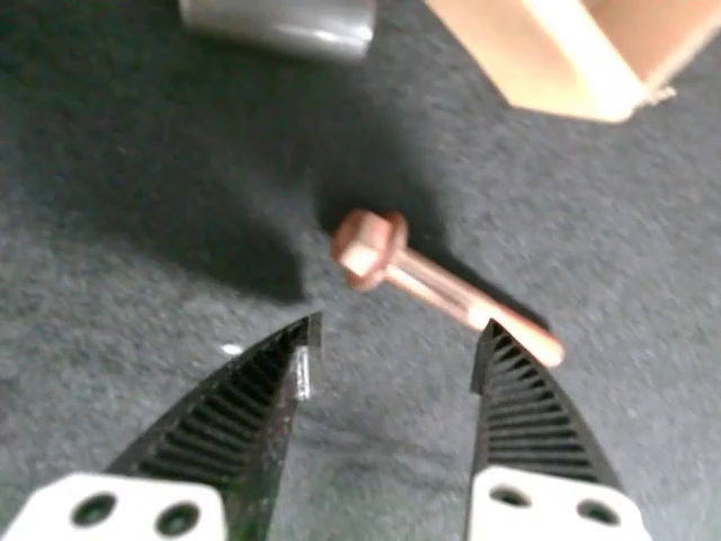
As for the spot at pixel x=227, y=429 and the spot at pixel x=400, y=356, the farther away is the spot at pixel x=400, y=356.
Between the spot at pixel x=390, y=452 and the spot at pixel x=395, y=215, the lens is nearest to the spot at pixel x=395, y=215.
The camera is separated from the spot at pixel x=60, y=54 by 10.3 cm.
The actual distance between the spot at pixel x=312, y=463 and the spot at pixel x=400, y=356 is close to 4.0 cm.
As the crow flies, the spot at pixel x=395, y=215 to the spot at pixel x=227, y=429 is 6.2 cm.
